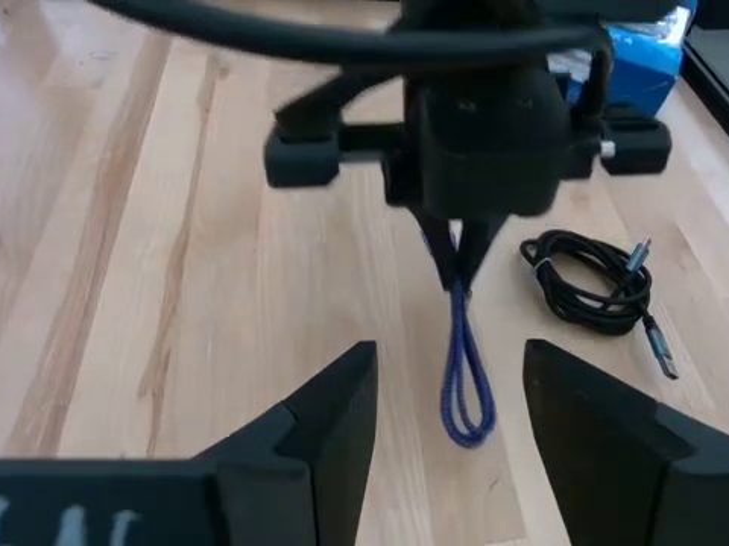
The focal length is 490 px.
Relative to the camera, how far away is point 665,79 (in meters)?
0.38

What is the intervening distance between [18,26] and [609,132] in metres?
0.52

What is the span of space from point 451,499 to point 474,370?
0.07m

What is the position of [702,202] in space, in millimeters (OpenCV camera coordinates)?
(282, -59, 387)

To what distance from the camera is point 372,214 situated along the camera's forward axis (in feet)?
1.17

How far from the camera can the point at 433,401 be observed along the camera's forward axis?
0.905ft

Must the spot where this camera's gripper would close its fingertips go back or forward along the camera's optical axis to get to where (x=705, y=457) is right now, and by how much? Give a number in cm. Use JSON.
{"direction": "back", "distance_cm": 5.4}

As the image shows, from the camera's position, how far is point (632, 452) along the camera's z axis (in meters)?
0.06

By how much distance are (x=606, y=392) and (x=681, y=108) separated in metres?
0.51

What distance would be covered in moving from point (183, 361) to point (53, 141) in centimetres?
22.0

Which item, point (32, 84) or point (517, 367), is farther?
point (32, 84)

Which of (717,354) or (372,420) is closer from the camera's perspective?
(372,420)

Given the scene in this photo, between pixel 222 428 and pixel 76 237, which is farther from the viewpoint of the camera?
pixel 76 237

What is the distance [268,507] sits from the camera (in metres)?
0.04

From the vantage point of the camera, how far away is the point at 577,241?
1.095 ft

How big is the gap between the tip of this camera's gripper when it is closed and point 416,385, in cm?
17.9

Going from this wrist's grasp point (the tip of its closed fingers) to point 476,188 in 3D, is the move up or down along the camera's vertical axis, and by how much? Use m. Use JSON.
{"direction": "up", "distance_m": 0.047}

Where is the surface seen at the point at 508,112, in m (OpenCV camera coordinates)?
(0.047, -0.052, 0.155)

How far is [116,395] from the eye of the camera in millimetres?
270

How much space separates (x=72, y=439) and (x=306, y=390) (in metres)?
0.23

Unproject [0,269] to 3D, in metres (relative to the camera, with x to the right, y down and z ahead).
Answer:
(-0.221, -0.002, 0.312)

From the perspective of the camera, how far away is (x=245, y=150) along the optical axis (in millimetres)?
388

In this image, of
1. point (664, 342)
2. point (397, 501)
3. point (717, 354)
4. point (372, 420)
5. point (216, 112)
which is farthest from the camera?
point (216, 112)

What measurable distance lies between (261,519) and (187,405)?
0.803 ft

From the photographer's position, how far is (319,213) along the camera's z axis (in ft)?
1.17

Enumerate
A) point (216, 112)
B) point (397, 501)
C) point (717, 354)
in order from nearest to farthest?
point (397, 501)
point (717, 354)
point (216, 112)

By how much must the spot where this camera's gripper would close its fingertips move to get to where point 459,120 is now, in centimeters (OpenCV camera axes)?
(1.3, -6.9, 4.9)
